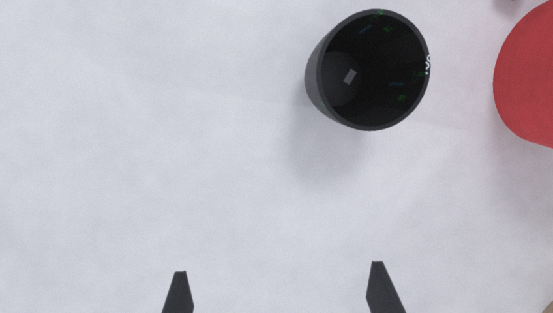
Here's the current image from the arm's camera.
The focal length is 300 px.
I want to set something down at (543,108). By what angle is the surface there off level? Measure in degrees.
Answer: 87 deg.
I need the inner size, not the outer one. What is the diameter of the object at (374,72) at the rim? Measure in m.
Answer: 0.051 m.
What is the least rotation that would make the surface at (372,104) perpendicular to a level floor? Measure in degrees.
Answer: 7 deg.
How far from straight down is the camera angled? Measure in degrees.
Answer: 13 deg.
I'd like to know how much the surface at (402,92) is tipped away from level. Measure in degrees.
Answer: 88 deg.
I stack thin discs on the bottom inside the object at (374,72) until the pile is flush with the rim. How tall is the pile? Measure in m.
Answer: 0.064 m.
